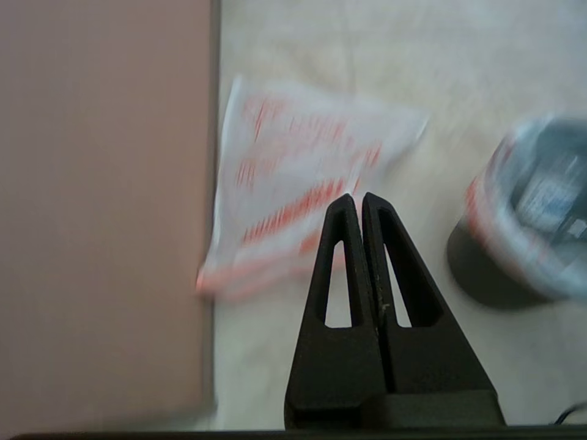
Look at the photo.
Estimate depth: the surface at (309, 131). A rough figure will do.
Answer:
70cm
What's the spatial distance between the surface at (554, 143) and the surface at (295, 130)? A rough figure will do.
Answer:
39cm
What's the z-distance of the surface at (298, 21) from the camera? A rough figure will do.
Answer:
100cm
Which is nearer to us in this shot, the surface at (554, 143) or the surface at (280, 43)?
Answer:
the surface at (554, 143)
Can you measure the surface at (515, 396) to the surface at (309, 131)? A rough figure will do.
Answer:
58cm
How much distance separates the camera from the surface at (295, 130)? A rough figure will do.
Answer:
68cm
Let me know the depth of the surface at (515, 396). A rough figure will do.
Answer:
65cm
